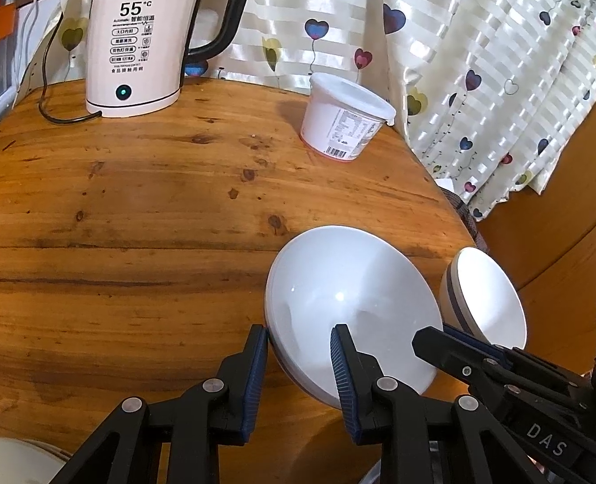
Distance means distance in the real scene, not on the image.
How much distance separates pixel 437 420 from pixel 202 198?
0.23 m

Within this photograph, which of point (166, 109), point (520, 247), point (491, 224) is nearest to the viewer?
point (166, 109)

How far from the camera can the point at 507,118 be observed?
58.1cm

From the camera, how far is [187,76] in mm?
393

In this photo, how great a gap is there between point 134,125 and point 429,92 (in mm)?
605

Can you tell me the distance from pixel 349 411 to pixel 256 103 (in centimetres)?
42.9

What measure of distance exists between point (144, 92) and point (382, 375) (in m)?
0.37

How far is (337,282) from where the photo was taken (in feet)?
0.56

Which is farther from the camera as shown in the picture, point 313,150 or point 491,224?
point 491,224

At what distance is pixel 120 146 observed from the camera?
0.778 ft

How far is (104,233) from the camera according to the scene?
0.17 metres

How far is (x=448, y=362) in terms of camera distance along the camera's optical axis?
0.12 metres

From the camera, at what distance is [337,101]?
28.2cm

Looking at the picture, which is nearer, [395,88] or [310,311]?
[310,311]

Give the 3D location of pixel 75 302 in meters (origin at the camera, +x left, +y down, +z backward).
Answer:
(0.150, 0.037, -0.135)

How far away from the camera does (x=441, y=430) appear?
0.191 feet

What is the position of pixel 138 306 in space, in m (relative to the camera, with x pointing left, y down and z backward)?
(0.105, 0.040, -0.153)

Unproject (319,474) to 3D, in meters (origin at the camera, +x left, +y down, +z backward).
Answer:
(-0.014, 0.144, -0.123)

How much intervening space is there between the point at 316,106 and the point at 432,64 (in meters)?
0.40

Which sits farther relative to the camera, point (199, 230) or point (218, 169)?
point (218, 169)

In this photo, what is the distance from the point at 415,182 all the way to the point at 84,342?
0.45 metres

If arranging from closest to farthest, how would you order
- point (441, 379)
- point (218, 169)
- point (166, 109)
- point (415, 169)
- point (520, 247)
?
point (441, 379) → point (218, 169) → point (166, 109) → point (415, 169) → point (520, 247)

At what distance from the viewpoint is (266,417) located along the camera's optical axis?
14.0 centimetres
